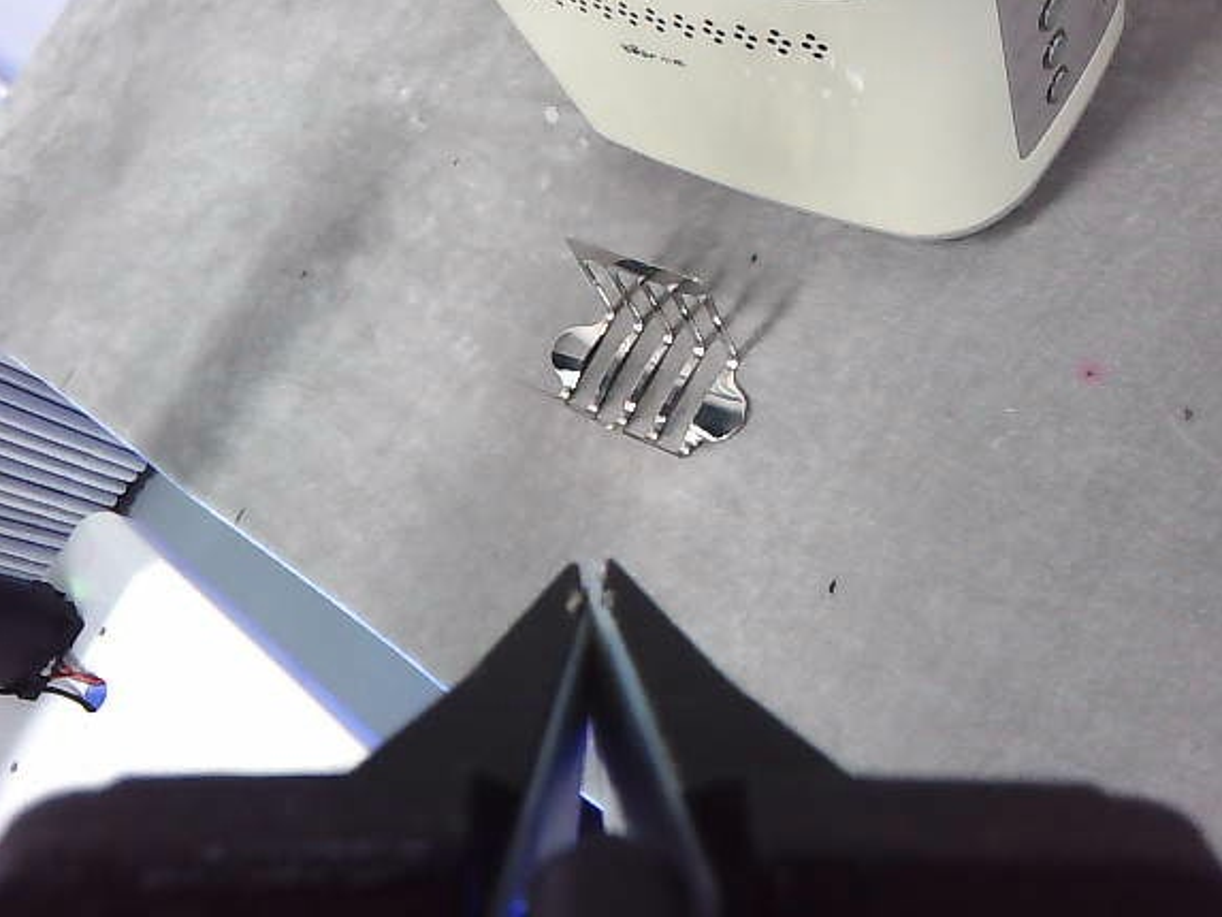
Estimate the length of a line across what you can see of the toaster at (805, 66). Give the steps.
Physical size: about 23.9 cm
Edge pixels: (547, 66), (1105, 66)
Size in pixels = 1105 - 547 = 558 px
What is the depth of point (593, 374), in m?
0.488
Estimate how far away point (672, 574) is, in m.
0.433
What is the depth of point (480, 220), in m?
0.561
